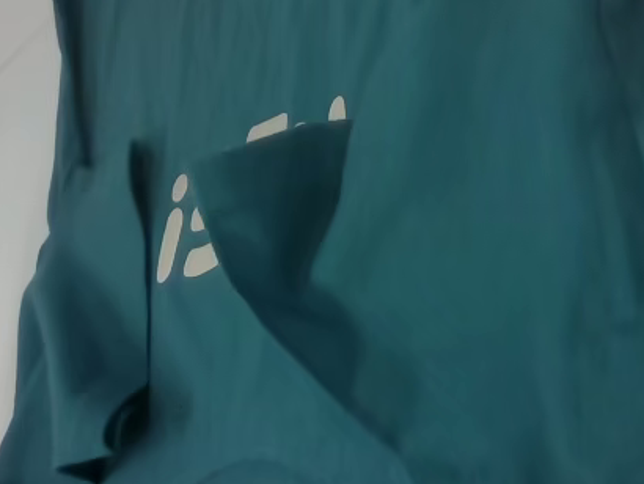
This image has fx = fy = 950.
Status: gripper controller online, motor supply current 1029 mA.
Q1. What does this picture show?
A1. It shows a close view of a teal garment, probably a shirt, with folds in the cloth partly hiding some pale printed lettering.

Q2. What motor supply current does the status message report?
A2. The reported motor supply current is 1029 mA.

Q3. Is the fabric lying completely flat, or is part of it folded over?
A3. Part of the fabric is folded over.

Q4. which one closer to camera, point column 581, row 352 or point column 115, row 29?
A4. point column 581, row 352

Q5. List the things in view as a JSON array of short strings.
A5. ["teal garment", "pale printed lettering", "white surface"]

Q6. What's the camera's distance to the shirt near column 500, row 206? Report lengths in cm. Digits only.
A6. 26.9

